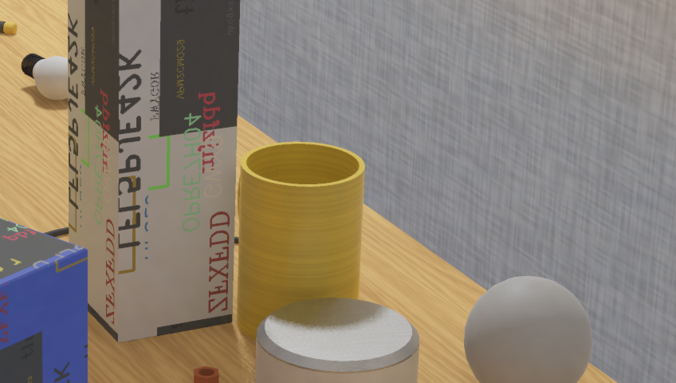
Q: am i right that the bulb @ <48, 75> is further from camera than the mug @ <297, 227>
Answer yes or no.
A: Yes
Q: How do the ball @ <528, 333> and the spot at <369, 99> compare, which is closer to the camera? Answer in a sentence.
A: Between the spot at <369, 99> and the ball @ <528, 333>, the nearer to the camera turns out to be the ball @ <528, 333>.
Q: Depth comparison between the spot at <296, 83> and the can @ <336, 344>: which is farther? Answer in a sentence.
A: Given the spot at <296, 83> and the can @ <336, 344>, the farther one from the lens is the spot at <296, 83>.
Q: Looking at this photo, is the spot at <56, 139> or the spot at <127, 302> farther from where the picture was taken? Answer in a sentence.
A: Ranking the spot at <56, 139> and the spot at <127, 302> by depth, the farther comes out as the spot at <56, 139>.
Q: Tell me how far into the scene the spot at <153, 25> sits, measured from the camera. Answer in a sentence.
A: Relative to the camera, the spot at <153, 25> sits at a depth of 1.16 m.
